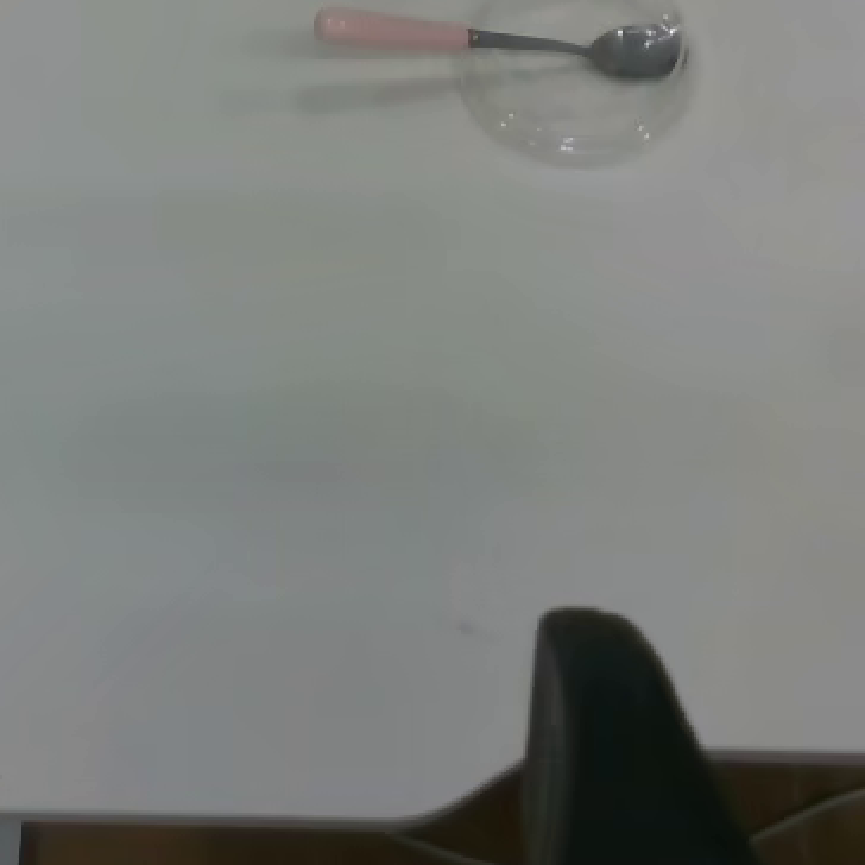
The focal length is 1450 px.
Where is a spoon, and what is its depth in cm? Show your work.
Location: (647, 48)
Endpoints: (314, 34), (682, 53)
Apparent size = √((682 − 314)² + (53 − 34)²) = 368 px
Real size ≈ 14.0 cm
Depth = focal length × real size / apparent size = 1450 × 14.0 / 368 = 55.2 cm
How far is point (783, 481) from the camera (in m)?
0.490
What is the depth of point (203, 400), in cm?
50.8
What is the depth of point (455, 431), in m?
0.501
